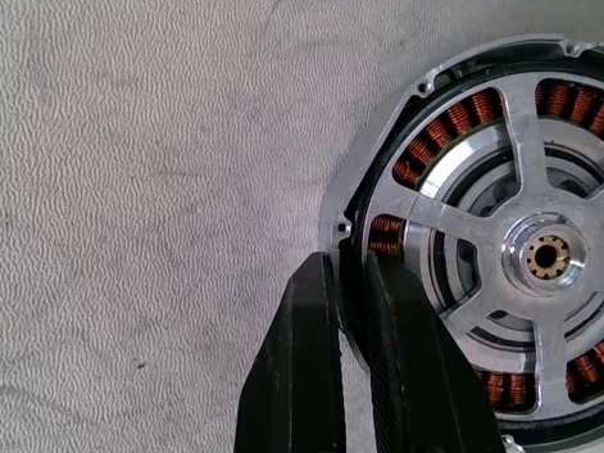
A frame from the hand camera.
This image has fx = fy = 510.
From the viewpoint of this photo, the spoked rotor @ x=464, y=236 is 10.0 cm away.
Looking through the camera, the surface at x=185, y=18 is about 11.0 cm away.
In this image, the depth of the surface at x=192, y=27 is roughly 11.1 cm.
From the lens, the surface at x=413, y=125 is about 9.9 cm away.
